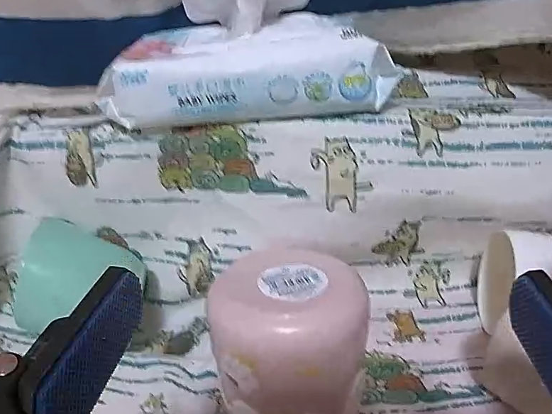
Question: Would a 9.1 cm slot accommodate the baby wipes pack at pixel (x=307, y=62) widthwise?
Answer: yes

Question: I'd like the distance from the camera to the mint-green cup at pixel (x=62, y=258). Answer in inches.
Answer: roughly 10.1 in

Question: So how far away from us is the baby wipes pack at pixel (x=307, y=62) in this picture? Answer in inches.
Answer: roughly 11.3 in

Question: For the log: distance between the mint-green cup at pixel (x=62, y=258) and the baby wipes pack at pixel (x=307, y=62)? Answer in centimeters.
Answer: roughly 21.9 cm

